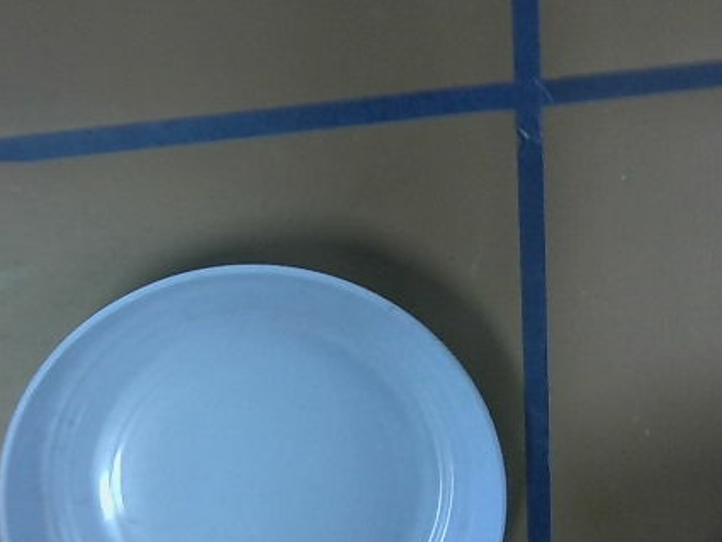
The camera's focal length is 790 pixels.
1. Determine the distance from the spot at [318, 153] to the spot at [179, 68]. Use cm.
6.0 centimetres.
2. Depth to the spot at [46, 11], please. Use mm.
285 millimetres.
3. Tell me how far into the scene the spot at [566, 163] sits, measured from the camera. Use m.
0.310 metres.
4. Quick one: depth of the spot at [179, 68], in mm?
292 millimetres.
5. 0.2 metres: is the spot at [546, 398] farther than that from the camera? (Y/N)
Y.
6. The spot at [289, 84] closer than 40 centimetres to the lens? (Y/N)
Y.
